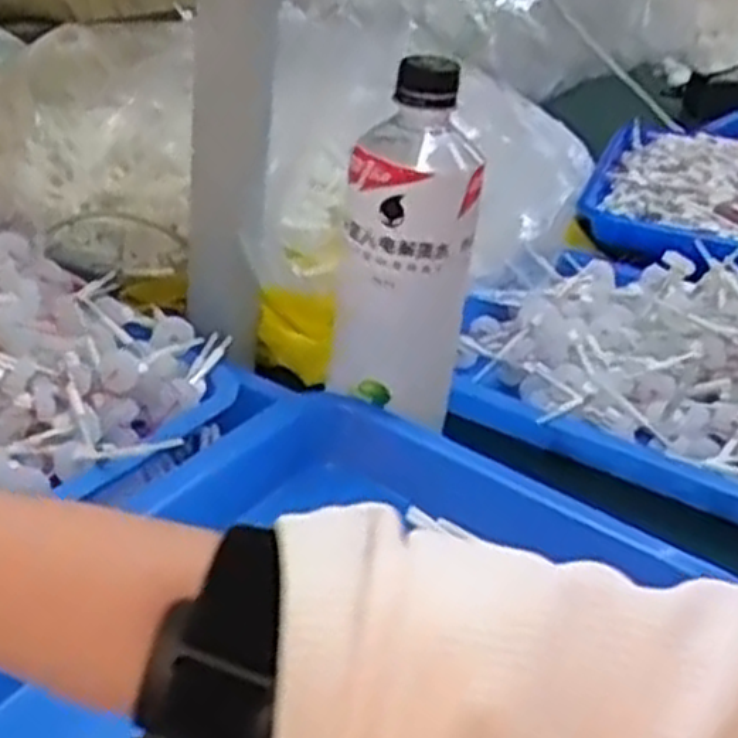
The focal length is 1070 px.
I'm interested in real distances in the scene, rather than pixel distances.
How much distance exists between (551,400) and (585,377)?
2.5 cm

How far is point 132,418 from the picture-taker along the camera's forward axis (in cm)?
53.8

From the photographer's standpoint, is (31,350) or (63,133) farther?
(63,133)

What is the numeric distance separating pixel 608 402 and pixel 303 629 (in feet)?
1.329

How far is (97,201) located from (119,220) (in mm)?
20

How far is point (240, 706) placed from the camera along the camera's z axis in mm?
237

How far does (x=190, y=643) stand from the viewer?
239mm

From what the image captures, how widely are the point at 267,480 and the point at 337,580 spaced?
29.5 centimetres

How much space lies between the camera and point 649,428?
2.006 ft

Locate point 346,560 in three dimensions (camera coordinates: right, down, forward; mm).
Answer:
(-5, 45, 250)

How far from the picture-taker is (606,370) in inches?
25.76

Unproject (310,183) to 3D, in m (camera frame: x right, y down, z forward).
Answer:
(-0.037, -0.117, 0.675)

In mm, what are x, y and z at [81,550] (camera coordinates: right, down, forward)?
(-66, 42, 245)

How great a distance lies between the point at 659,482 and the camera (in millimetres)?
580

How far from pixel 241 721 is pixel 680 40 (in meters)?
1.533

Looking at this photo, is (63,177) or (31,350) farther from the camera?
(63,177)

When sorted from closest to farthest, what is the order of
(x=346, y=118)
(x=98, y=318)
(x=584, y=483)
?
1. (x=98, y=318)
2. (x=584, y=483)
3. (x=346, y=118)

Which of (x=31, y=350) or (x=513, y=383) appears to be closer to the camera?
(x=31, y=350)

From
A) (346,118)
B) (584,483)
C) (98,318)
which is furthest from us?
(346,118)

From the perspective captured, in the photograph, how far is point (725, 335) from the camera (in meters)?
0.640

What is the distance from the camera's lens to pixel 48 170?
2.124 ft

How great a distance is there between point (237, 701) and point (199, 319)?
415 mm

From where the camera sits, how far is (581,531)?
0.503 metres
